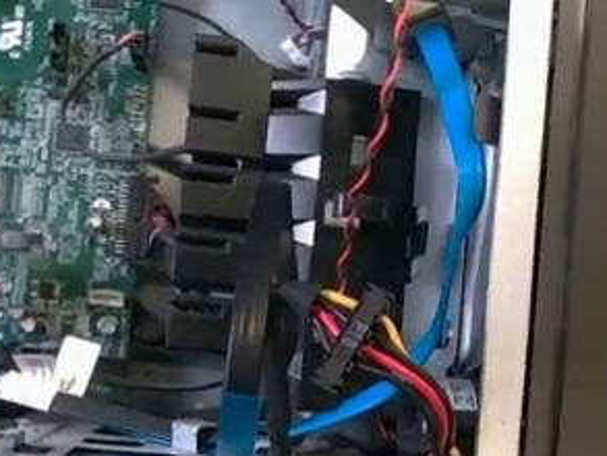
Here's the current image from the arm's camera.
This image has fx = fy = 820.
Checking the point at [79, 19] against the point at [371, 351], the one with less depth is the point at [371, 351].
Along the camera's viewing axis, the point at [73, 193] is 13 inches out.
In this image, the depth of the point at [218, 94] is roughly 10 inches.
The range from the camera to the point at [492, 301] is 7 inches.
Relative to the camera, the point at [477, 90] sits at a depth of 9 inches.
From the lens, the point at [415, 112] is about 10 inches away.
